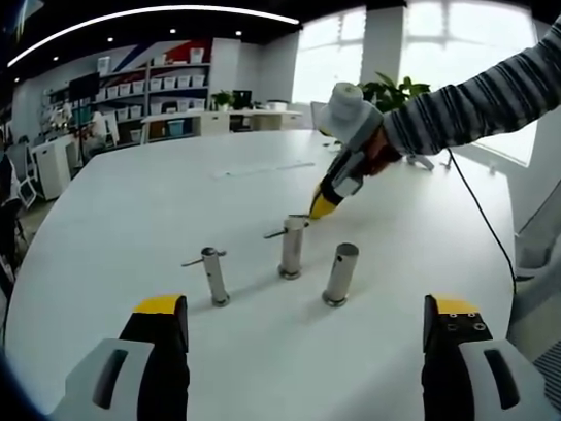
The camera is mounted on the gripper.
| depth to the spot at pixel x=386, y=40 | 6.7 feet |
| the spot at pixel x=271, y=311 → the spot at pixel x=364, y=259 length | 0.5 feet |
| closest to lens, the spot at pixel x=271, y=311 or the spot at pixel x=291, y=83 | The spot at pixel x=271, y=311 |
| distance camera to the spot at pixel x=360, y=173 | 0.9 feet |
